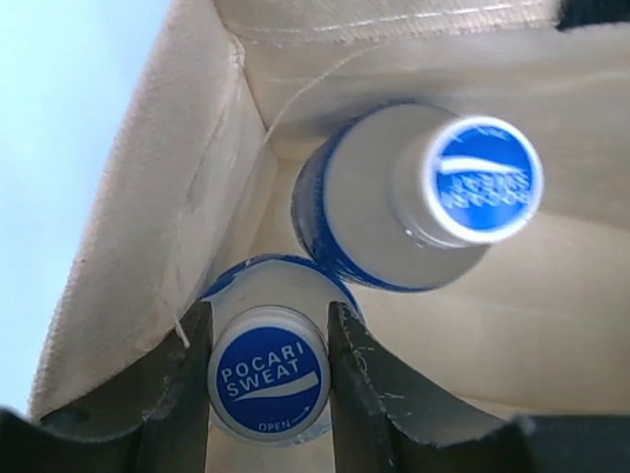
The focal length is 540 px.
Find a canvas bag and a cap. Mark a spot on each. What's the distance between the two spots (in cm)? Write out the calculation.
Canvas bag: at (570, 323), depth ≈ 32.0 cm
Cap: at (269, 364), depth ≈ 13.0 cm
Difference across the image ≈ 17.7 cm
Depth difference = 32.0 - 13.0 = 19.0 cm
Total distance = sqrt(difference across the image^2 + depth difference^2) = sqrt(17.7^2 + 19.0^2) = 26.0 cm
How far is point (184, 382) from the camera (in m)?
0.09
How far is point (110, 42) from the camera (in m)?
0.34
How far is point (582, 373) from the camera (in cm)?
31.7
